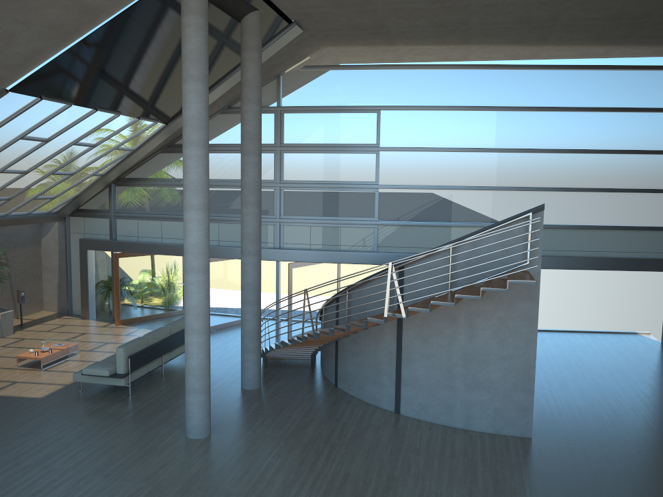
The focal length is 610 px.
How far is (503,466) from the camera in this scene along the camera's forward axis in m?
8.45

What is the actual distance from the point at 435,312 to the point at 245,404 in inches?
147

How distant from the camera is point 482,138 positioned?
14.3 meters

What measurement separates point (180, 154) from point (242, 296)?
236 inches

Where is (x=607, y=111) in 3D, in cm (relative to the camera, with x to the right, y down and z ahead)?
(645, -319, 1415)

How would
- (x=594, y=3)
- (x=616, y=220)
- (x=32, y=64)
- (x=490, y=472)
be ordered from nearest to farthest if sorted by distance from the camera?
(x=490, y=472) < (x=32, y=64) < (x=594, y=3) < (x=616, y=220)

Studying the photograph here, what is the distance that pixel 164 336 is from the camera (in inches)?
484

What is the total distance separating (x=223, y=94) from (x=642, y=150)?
985 cm

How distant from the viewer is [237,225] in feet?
50.9

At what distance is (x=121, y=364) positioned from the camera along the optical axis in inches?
430

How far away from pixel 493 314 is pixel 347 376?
127 inches

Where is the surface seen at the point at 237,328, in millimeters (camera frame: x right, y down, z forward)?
(-2523, 2157, 16274)

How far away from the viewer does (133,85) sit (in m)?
11.3

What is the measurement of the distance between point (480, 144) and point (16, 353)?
1166 cm

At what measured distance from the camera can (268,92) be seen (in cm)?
1497

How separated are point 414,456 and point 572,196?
840 cm

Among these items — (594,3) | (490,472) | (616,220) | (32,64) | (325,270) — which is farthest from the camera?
(325,270)

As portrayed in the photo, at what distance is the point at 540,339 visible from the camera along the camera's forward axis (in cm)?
1566

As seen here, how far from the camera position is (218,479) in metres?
7.96

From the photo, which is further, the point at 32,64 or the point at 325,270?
the point at 325,270

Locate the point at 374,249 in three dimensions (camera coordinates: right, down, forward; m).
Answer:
(1.05, 0.03, 14.83)

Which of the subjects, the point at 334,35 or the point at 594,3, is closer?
the point at 594,3

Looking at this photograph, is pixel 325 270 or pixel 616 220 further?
pixel 325 270
